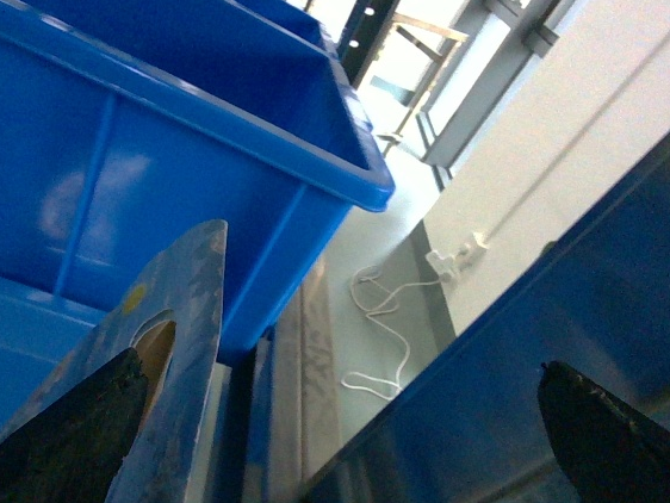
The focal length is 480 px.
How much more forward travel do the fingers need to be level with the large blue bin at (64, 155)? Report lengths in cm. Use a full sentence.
The forward offset of the large blue bin at (64, 155) from the gripper's fingertips along the tool axis is 14.8 cm.
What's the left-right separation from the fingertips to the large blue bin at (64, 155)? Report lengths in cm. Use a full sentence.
The horizontal offset in the image from the tool tip to the large blue bin at (64, 155) is 12.7 cm left.
